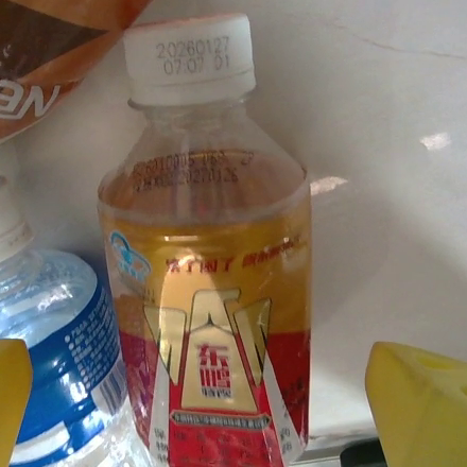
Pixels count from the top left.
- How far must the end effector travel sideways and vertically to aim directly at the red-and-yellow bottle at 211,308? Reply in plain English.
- Needs 3 millimetres right and 8 millimetres up to point at the red-and-yellow bottle at 211,308.
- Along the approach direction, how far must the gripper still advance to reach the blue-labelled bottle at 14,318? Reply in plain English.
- 27 millimetres along the approach axis.
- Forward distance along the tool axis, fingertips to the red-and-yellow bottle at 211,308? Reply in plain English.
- Roughly 8 millimetres.
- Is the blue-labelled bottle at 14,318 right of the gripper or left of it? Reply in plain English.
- Confirmed: left.
